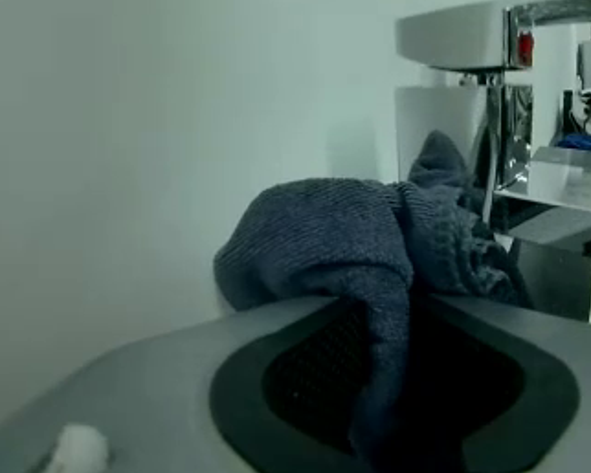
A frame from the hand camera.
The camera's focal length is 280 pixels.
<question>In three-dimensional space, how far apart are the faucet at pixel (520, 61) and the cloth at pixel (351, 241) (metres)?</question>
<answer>0.083 m.</answer>
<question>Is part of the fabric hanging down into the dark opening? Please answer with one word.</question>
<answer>Yes</answer>
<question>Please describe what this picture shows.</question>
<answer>A dark, ribbed cloth is draped over the edge of a dark-rimmed opening in a grey surface, with a shiny metal fixture behind it and a pale wall in the background.</answer>
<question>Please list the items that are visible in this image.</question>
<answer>The image shows a dark blue cloth, a chrome faucet, a grey surface with a dark-rimmed opening, a small white object and a pale wall.</answer>
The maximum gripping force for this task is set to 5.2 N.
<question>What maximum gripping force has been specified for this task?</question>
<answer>5.2 N</answer>
